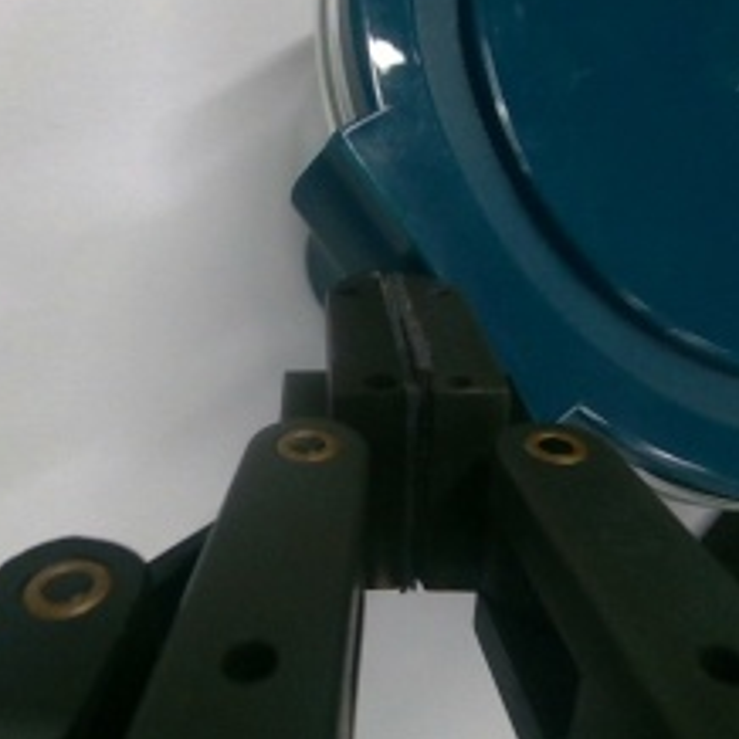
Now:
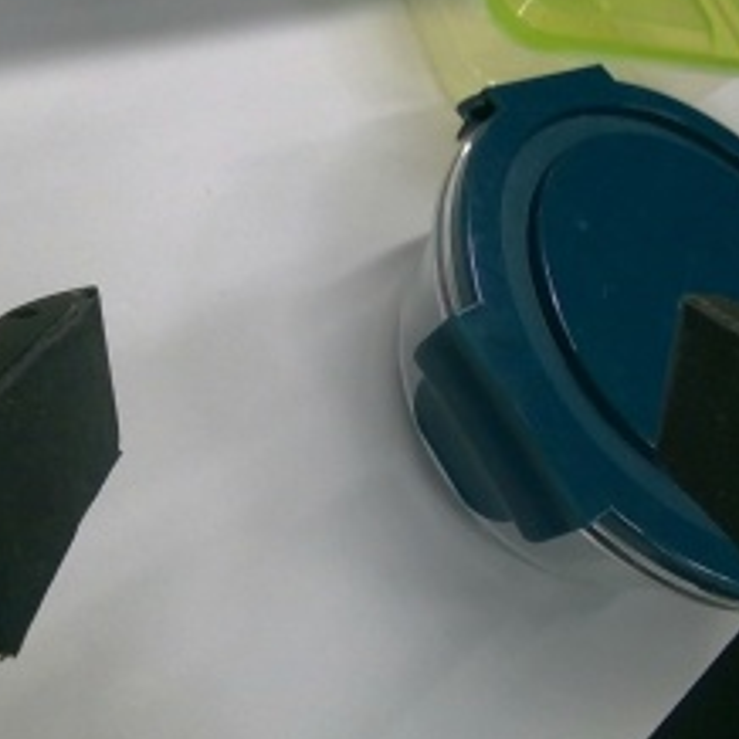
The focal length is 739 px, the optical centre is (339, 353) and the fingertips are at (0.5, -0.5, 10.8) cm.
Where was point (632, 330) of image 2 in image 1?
[618, 134]
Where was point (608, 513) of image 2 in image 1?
[574, 413]
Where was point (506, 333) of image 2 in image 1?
[423, 157]
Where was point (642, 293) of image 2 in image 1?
[630, 76]
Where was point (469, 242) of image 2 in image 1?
[364, 16]
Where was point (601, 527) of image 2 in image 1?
[565, 432]
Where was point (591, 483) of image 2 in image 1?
[551, 371]
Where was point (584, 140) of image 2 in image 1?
out of view
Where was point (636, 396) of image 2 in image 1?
[618, 235]
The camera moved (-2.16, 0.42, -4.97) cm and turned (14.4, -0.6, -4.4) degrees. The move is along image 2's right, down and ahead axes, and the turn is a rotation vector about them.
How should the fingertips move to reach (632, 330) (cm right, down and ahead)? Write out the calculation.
Same point in image 1: (618, 134)
Lens distortion: small
Without the rotation = (618, 134) rotated by (-14.4, 0.6, 4.4) degrees = (625, 346)
Shift in y = 346 - 330 = 16 px
Pixels from centre = 346 - 353 = -7 px
Depth = (focal length * move down - pixels from centre * move ahead) / shift = (739 * 0.42 - (-7) * (-4.97)) / 16 = (310.38 - 34.79) / 16 = 275.59 / 16 = 17.2 cm
Right of the camera = (x - centre x) * depth / focal length = (632 - 339) * 17.2 / 739 = 6.8 cm
Down from the camera = (y - centre y) * depth / focal length = (330 - 353) * 17.2 / 739 = -0.5 cm
From the fingertips = (right, down, depth) - fingertips = (6.8, -0.5, 17.2) - (0.5, -0.5, 10.8) = (6.3, 0.0, 6.4) cm
Would the fingertips close on that exact spot? no
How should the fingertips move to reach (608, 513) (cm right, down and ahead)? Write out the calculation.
Same point in image 1: (574, 413)
Lens distortion: small
Without the rotation = (574, 413) rotated by (-14.4, 0.6, 4.4) degrees = (583, 628)
Shift in y = 628 - 513 = 115 px
Pixels from centre = 628 - 353 = 275 px
Depth = (focal length * move down - pixels from centre * move ahead) / shift = (739 * 0.42 - 275 * (-4.97)) / 115 = (310.38 - (-1366.75)) / 115 = 1677.13 / 115 = 14.6 cm
Right of the camera = (x - centre x) * depth / focal length = (608 - 339) * 14.6 / 739 = 5.3 cm
Down from the camera = (y - centre y) * depth / focal length = (513 - 353) * 14.6 / 739 = 3.2 cm
From the fingertips = (right, down, depth) - fingertips = (5.3, 3.2, 14.6) - (0.5, -0.5, 10.8) = (4.8, 3.7, 3.8) cm
Would the fingertips close on that exact spot? no
